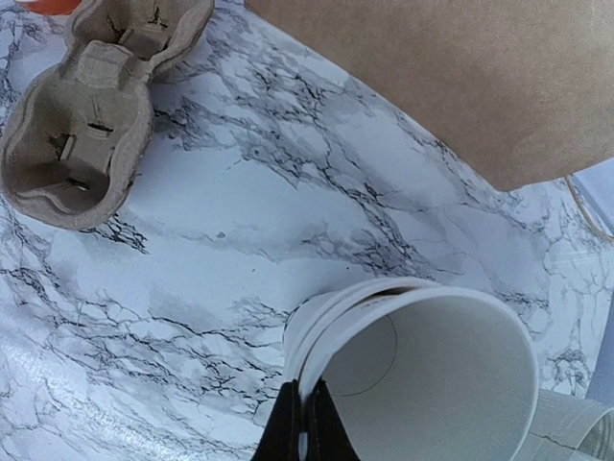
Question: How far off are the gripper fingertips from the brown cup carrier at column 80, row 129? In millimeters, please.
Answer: approximately 233 mm

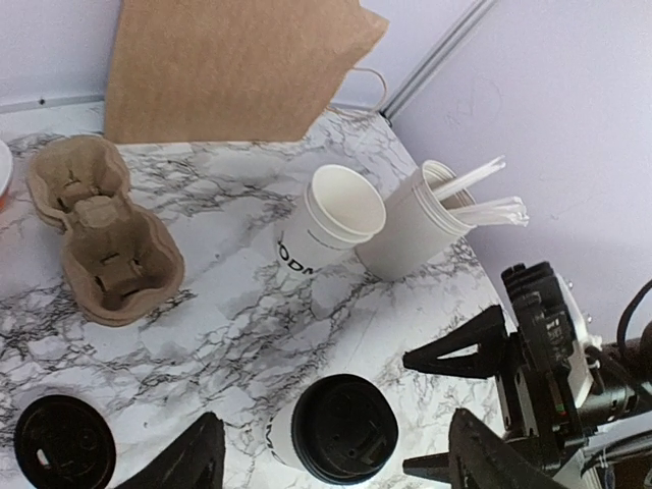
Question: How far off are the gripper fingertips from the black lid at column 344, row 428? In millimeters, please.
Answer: approximately 152 mm

